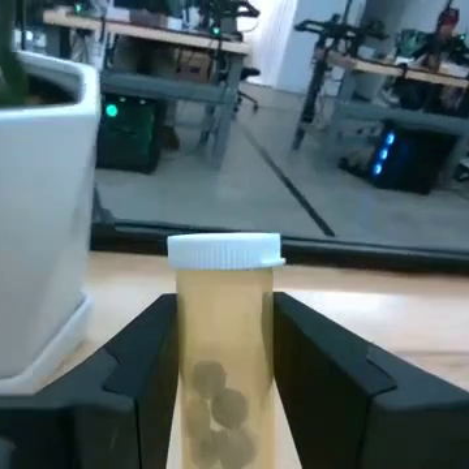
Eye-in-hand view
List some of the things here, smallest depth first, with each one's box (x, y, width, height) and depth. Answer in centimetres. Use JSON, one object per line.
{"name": "wooden desk", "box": [43, 8, 207, 47], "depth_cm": 254.0}
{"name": "black computer tower", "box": [96, 94, 69, 79], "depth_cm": 268.8}
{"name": "black computer tower", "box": [348, 121, 108, 73], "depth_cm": 331.4}

